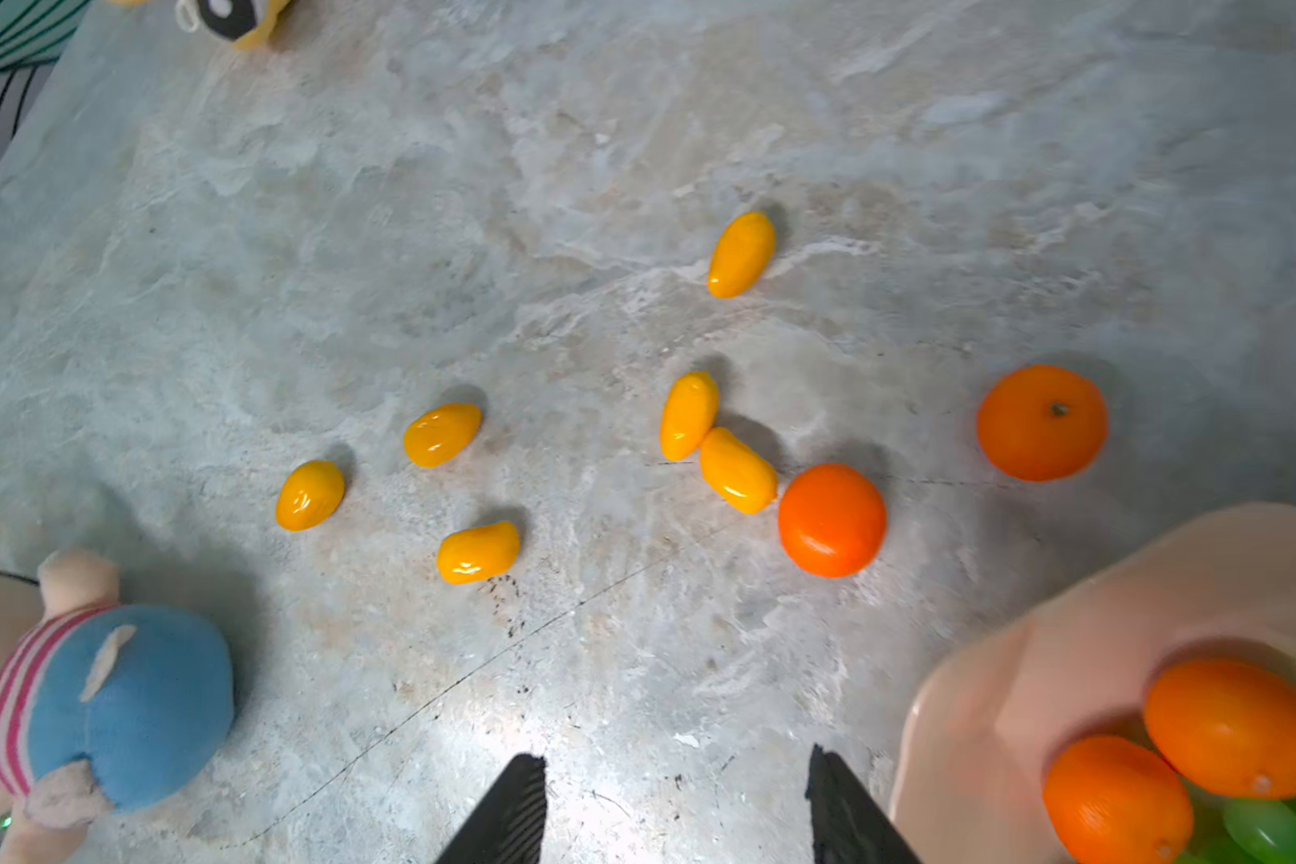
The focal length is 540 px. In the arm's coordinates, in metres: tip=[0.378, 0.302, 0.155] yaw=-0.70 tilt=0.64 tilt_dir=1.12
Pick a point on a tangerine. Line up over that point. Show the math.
Tangerine: at (1042, 419)
Spot straight below the gripper: (726, 651)
Gap right in the image ≈ 0.119 m
Gap up in the image ≈ 0.085 m
Image right, in the arm's axes = (cos(yaw), sin(yaw)) = (cos(-0.70), sin(-0.70)) = (0.765, -0.644)
Image up, in the arm's axes = (-sin(yaw), cos(yaw)) = (0.644, 0.765)
Move = gap right × image right + gap up × image up = 0.119 × (0.765, -0.644) + 0.085 × (0.644, 0.765) = (0.146, -0.012) m
New position = tip + move = (0.378, 0.302) + (0.146, -0.012) = (0.524, 0.290) m
Distance to move = √(0.146² + (-0.012)²) = 0.146 m
Lined up before the move (within 0.02 m)? 0.146 ≥ 0.02, so no
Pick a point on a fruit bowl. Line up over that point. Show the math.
Fruit bowl: at (1251, 583)
Spot straight below the gripper: (726, 651)
Gap right in the image ≈ 0.165 m
Gap up in the image ≈ 0.031 m
Image right, in the arm's axes = (cos(yaw), sin(yaw)) = (cos(-0.70), sin(-0.70)) = (0.765, -0.644)
Image up, in the arm's axes = (-sin(yaw), cos(yaw)) = (0.644, 0.765)
Move = gap right × image right + gap up × image up = 0.165 × (0.765, -0.644) + 0.031 × (0.644, 0.765) = (0.146, -0.083) m
New position = tip + move = (0.378, 0.302) + (0.146, -0.083) = (0.524, 0.219) m
Distance to move = √(0.146² + (-0.083)²) = 0.168 m
Lined up before the move (within 0.02 m)? 0.168 ≥ 0.02, so no
